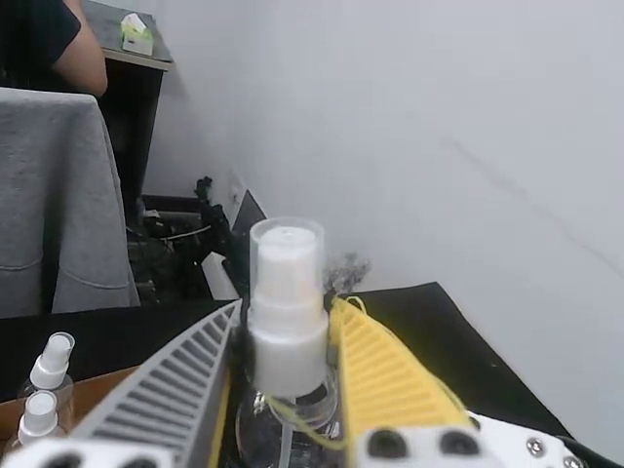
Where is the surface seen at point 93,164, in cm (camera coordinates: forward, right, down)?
(61.3, -28.8, -9.0)

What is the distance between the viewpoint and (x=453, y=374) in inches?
25.86

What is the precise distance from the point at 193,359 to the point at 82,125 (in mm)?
568

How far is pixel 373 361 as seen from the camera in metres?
0.11

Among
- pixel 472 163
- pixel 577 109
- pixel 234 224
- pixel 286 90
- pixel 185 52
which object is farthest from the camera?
pixel 185 52

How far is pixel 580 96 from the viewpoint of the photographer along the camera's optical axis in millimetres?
642

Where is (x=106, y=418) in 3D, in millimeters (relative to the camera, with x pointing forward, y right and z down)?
(81, -36, 35)

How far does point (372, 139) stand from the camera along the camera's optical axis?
41.15 inches

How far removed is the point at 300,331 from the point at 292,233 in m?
0.03

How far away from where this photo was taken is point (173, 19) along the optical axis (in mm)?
2160

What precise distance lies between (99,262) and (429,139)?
0.65m

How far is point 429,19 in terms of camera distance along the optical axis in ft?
2.94

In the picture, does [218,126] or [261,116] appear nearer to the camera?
[261,116]

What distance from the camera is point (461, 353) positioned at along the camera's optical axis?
0.70m

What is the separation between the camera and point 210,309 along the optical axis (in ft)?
1.98

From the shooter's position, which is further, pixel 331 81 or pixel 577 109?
pixel 331 81

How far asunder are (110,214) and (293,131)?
0.81 meters

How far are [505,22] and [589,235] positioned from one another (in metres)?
0.38

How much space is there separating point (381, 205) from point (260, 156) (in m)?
0.65

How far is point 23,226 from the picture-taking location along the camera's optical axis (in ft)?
2.02

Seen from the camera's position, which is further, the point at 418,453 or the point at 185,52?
the point at 185,52

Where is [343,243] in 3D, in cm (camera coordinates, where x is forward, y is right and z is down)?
(114.5, 11.1, 3.7)

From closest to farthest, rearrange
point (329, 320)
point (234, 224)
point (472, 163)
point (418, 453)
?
1. point (418, 453)
2. point (329, 320)
3. point (472, 163)
4. point (234, 224)
